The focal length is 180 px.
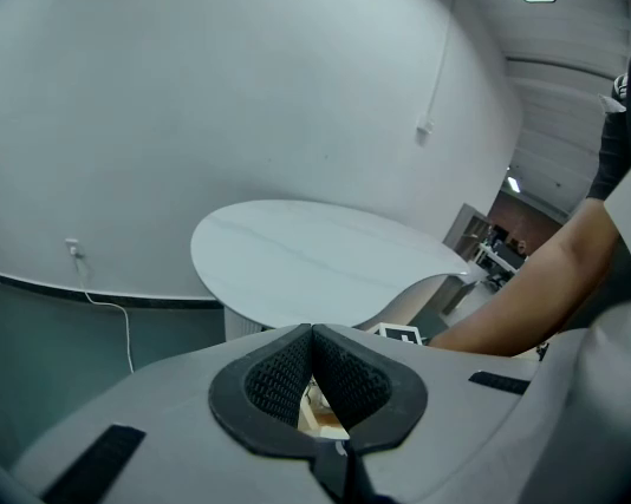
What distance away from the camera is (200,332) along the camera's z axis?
0.885m

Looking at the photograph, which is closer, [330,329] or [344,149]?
[330,329]

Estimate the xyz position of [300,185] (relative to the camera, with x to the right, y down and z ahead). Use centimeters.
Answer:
(-6.6, -30.1, 77.6)

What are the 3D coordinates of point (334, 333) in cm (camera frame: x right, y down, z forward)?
(1.1, 4.7, 9.9)

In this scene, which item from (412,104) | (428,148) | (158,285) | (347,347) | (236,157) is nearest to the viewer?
(347,347)

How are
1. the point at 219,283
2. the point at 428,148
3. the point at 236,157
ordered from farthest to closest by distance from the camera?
the point at 428,148 > the point at 236,157 > the point at 219,283

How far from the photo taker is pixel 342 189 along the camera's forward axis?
2.829ft

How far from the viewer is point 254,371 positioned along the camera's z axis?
0.206 feet

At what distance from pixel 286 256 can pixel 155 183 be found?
0.640 m

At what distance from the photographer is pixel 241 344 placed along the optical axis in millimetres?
82

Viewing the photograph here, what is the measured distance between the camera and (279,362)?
7.7 centimetres

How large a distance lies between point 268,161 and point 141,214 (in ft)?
1.999

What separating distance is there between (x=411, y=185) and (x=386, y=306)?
951 millimetres

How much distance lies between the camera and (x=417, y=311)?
0.937 meters

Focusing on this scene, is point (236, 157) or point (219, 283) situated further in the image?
point (236, 157)

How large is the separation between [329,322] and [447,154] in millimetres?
1359

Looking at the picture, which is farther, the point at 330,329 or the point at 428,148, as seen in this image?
the point at 428,148

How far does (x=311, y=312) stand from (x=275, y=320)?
6.4 centimetres

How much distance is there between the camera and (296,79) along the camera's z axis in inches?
19.71

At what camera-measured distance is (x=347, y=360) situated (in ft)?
0.257

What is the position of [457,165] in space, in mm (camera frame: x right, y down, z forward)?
(1092, -633, 1074)

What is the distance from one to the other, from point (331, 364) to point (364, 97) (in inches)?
36.79

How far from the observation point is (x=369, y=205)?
38.90 inches
